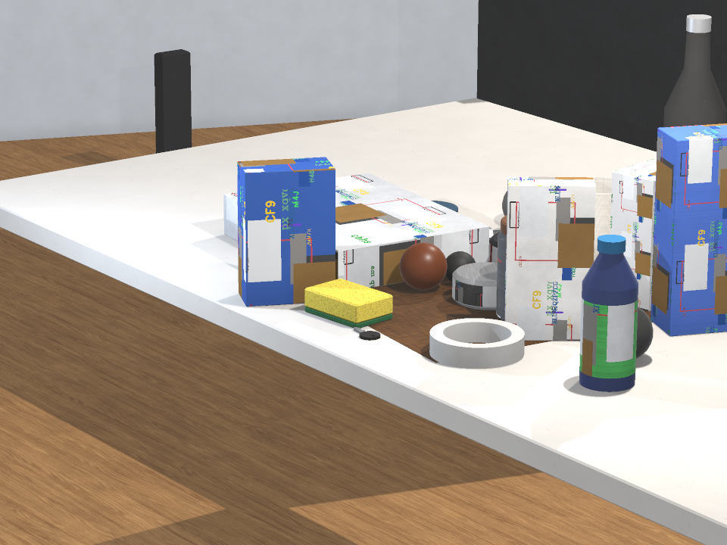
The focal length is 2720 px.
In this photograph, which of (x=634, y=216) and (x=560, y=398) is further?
(x=634, y=216)

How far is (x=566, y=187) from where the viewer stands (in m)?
3.005

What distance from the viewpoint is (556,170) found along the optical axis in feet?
12.374

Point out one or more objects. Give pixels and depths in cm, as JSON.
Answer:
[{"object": "ball", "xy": [422, 266], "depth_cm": 320.5}, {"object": "bottle", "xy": [609, 319], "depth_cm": 287.3}]

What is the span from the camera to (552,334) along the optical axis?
3.056 m

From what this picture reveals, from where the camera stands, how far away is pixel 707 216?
3.044 metres

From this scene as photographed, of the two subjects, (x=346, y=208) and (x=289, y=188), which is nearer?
(x=289, y=188)

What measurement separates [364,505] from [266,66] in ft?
8.131

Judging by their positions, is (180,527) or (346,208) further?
(180,527)

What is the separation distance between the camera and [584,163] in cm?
380.8

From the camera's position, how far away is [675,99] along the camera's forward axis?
3311 millimetres

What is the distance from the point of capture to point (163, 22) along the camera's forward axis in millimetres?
6454

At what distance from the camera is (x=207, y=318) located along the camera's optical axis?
3215 mm

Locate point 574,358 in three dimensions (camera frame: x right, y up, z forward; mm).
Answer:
(233, -95, 3001)

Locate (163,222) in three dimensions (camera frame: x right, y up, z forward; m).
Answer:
(-0.258, 0.064, 3.513)

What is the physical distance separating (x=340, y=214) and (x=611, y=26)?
1.213 m

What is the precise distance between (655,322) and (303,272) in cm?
41.3

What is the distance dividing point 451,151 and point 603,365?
103.0cm
